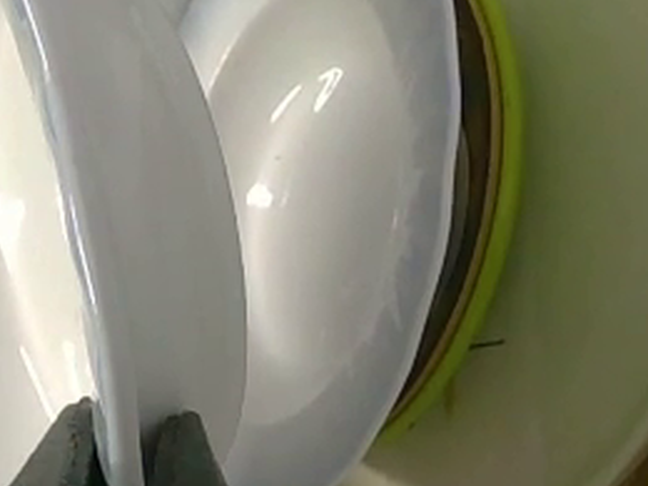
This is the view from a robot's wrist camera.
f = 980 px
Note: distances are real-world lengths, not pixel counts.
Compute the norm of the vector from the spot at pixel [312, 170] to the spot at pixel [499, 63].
77 millimetres
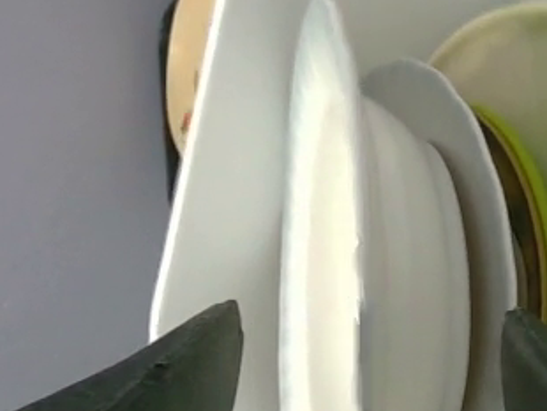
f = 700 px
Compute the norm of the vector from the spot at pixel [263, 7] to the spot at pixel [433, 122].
110 millimetres
